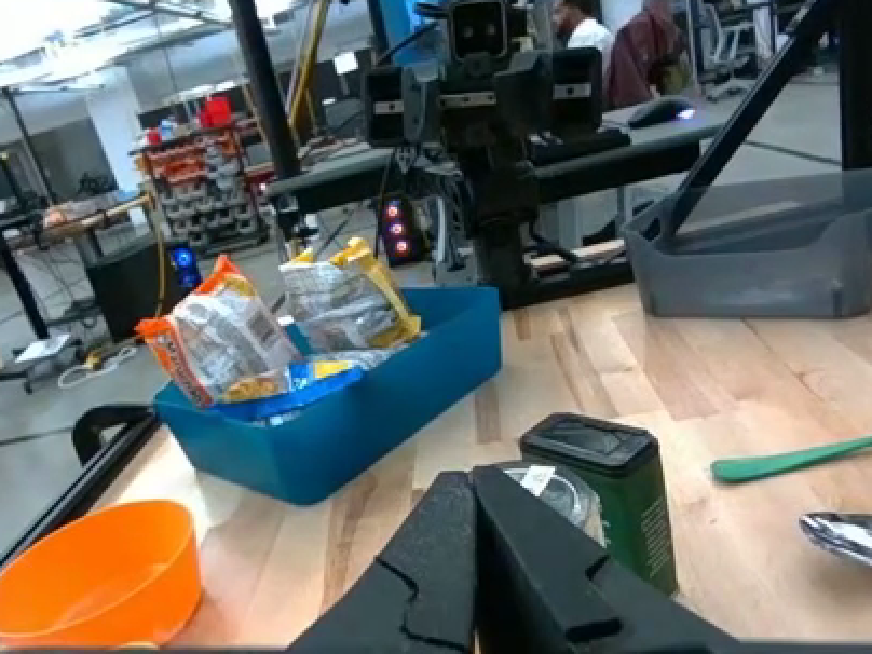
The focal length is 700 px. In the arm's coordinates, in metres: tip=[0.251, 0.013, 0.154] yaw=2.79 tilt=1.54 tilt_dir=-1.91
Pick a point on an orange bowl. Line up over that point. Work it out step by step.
Orange bowl: at (139, 592)
Spot straight below the gripper: below the image
Error right in the image ~ -0.188 m
Error up in the image ~ 0.195 m
Image right, in the arm's axes = (cos(yaw), sin(yaw)) = (cos(2.79), sin(2.79)) = (-0.939, 0.344)
Image up, in the arm's axes = (-sin(yaw), cos(yaw)) = (-0.344, -0.939)
Move = error right * image right + error up * image up = -0.188 * (-0.939, 0.344) + 0.195 * (-0.344, -0.939) = (0.109, -0.248) m
New position = tip + move = (0.251, 0.013) + (0.109, -0.248) = (0.360, -0.235) m
Length of the move = sqrt(0.109**2 + (-0.248)**2) = 0.271 m
Lined up already (within 0.02 m)? 0.271 >= 0.02, so no
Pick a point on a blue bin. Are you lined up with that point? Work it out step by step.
Blue bin: at (296, 458)
Spot straight below the gripper: below the image
Error right in the image ~ -0.123 m
Error up in the image ~ 0.317 m
Image right, in the arm's axes = (cos(yaw), sin(yaw)) = (cos(2.79), sin(2.79)) = (-0.939, 0.344)
Image up, in the arm's axes = (-sin(yaw), cos(yaw)) = (-0.344, -0.939)
Move = error right * image right + error up * image up = -0.123 * (-0.939, 0.344) + 0.317 * (-0.344, -0.939) = (0.006, -0.340) m
New position = tip + move = (0.251, 0.013) + (0.006, -0.340) = (0.257, -0.327) m
Length of the move = sqrt(0.006**2 + (-0.340)**2) = 0.340 m
Lined up (within 0.02 m)? 0.340 >= 0.02, so no
